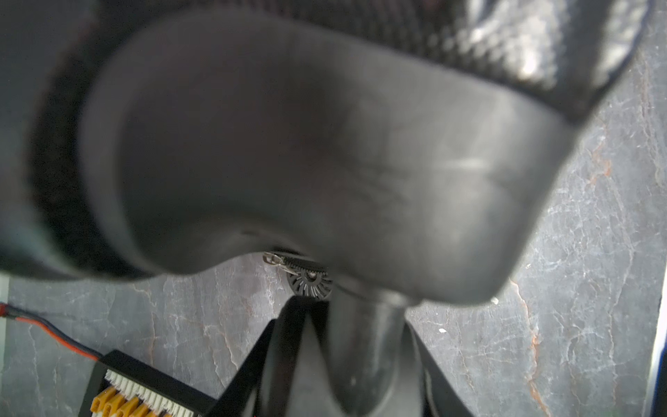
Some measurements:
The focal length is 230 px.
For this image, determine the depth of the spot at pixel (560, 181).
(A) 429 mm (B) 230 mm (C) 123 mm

(B) 230 mm

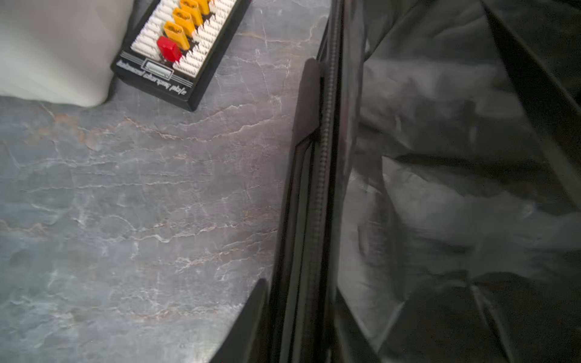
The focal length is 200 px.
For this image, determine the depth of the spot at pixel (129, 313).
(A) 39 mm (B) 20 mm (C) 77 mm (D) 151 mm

(D) 151 mm

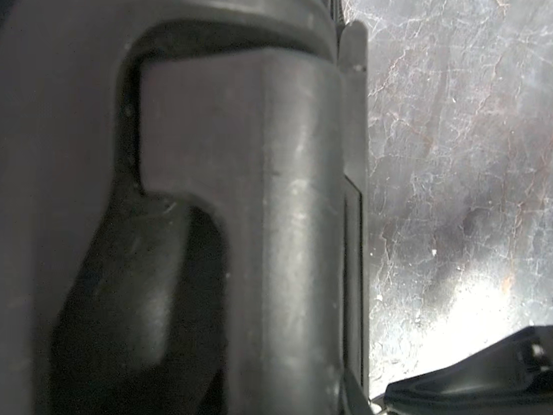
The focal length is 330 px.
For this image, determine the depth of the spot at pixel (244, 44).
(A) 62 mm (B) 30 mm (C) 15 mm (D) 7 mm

(A) 62 mm

